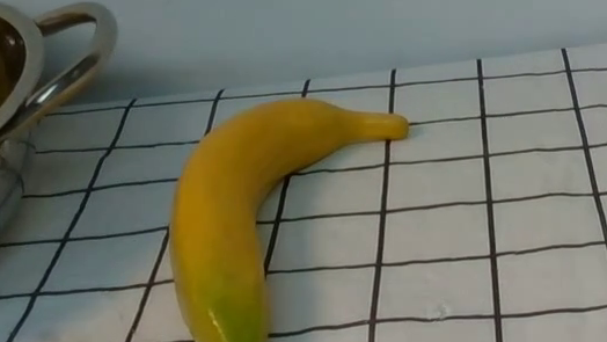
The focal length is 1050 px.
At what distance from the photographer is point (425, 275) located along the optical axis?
42.8 cm

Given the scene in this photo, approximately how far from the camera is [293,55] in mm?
602

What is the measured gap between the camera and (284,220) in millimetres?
479

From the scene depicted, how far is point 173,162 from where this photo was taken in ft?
1.78

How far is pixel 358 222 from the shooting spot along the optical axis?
46.9 cm

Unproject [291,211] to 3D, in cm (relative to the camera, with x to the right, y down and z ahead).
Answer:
(-0.5, 1.8, 48.4)

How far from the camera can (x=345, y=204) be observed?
484mm

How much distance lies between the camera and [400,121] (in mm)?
527

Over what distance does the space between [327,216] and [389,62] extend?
15.3cm

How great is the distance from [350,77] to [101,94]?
143 mm

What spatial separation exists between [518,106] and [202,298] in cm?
21.9

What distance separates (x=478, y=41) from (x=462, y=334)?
241 mm

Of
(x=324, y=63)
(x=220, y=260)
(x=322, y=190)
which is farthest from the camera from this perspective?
(x=324, y=63)

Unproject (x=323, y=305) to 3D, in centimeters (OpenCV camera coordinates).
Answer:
(0.8, 5.4, 42.3)

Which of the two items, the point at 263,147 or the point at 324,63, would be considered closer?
the point at 263,147

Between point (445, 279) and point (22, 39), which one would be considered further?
point (22, 39)

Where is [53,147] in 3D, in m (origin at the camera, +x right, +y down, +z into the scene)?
(-0.128, -0.012, 0.574)

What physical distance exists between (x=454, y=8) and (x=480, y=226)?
17.0 centimetres

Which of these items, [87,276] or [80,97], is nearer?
[87,276]

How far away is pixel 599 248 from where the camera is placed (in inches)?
16.57

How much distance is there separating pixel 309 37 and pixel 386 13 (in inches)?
1.79

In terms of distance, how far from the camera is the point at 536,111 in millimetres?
530

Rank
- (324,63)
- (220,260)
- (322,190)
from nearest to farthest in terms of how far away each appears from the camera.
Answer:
(220,260)
(322,190)
(324,63)
